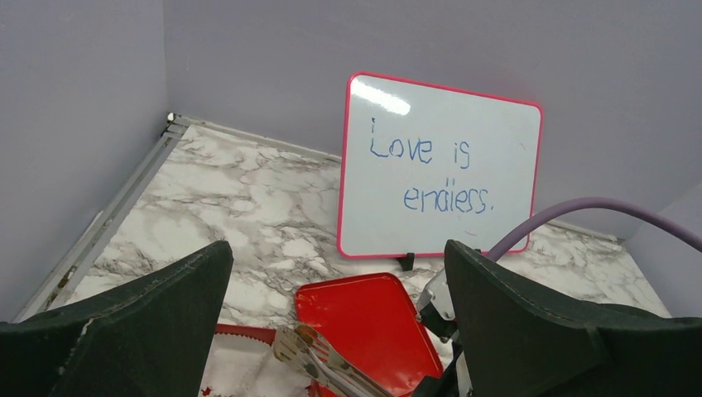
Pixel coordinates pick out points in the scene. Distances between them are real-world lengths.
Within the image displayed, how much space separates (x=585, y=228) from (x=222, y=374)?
0.93m

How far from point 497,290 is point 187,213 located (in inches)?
22.17

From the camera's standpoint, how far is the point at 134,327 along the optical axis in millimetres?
81

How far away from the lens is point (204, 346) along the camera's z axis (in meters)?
0.12

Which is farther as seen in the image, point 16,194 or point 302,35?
point 302,35

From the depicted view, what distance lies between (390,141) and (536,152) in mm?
328

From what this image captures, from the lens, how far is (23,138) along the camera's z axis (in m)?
0.38

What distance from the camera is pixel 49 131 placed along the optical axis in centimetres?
41.7

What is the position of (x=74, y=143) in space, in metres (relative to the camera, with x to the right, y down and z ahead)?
(-0.368, -0.079, 0.468)

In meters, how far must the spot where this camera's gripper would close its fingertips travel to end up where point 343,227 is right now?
0.43

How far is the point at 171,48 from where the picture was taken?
2.169 feet

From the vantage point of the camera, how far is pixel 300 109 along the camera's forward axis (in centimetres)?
73.9

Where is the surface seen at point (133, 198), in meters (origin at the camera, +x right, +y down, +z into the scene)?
(-0.351, -0.007, 0.566)

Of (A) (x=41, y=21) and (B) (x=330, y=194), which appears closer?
(A) (x=41, y=21)

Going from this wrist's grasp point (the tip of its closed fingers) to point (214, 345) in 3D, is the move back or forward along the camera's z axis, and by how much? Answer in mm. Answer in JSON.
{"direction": "forward", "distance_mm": 284}

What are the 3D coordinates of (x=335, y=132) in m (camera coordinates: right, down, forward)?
(-0.040, -0.151, 0.772)

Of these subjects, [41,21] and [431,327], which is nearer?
[431,327]

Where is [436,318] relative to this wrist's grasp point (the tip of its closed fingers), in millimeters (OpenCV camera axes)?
(59, 53, 74)

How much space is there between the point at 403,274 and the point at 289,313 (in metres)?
0.21

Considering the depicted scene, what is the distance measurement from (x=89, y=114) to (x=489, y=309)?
0.57m

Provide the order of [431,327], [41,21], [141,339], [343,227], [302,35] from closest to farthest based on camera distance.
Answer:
1. [141,339]
2. [431,327]
3. [41,21]
4. [343,227]
5. [302,35]

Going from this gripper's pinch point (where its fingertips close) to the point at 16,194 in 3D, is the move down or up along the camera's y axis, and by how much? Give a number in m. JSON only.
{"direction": "up", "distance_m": 0.028}

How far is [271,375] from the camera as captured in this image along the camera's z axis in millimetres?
435

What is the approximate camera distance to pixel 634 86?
2.248 ft

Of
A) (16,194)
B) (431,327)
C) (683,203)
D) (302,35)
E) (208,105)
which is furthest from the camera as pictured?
(683,203)

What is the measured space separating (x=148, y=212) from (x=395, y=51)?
0.50m

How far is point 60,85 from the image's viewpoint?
0.41 metres
